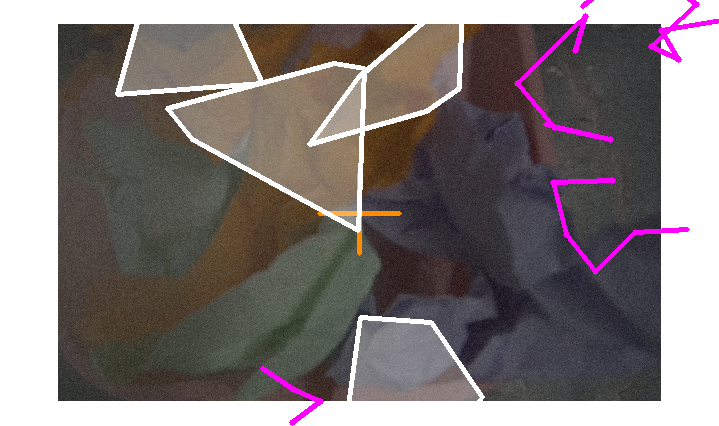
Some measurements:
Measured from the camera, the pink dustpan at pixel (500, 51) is 0.125 meters away.
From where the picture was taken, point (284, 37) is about 0.089 meters away.
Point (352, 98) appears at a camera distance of 0.075 meters.
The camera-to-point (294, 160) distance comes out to 0.076 meters.
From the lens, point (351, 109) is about 0.074 meters away.
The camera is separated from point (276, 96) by 0.080 meters.
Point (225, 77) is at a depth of 0.082 meters.
